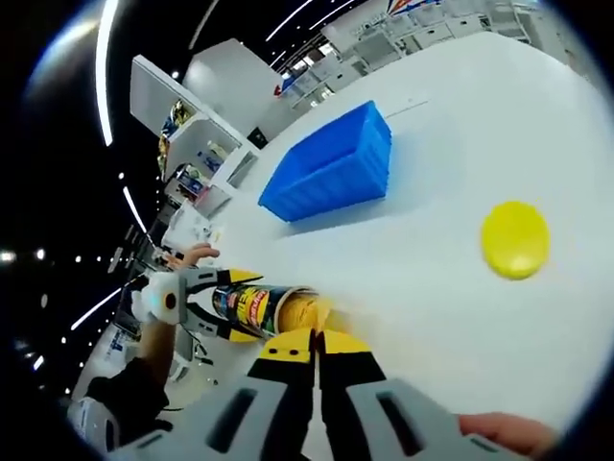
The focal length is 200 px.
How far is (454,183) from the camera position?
185 millimetres

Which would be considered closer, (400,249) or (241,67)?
(400,249)

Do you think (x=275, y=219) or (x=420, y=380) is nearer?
(x=420, y=380)

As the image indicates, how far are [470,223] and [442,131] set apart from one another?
6.75 inches

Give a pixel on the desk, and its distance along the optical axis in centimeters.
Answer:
(460, 317), 11.9 centimeters

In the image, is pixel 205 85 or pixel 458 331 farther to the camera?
pixel 205 85

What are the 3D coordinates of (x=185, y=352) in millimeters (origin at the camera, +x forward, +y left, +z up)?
(1049, 975, -901)

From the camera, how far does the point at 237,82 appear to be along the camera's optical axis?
219.0cm

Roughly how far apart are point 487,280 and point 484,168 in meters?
0.129

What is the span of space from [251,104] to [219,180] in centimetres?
209.0

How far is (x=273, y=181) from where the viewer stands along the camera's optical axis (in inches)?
15.16

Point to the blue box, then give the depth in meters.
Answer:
(331, 168), 0.235 meters

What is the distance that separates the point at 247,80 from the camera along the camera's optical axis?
230.6cm

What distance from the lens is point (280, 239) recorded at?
389 millimetres

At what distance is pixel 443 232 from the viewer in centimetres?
17.1

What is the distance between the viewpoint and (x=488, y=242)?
0.130 meters

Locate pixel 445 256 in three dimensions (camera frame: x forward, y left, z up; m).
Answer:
(0.157, -0.117, -0.024)

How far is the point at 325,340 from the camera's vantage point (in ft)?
0.291

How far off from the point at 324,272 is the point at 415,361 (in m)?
0.160
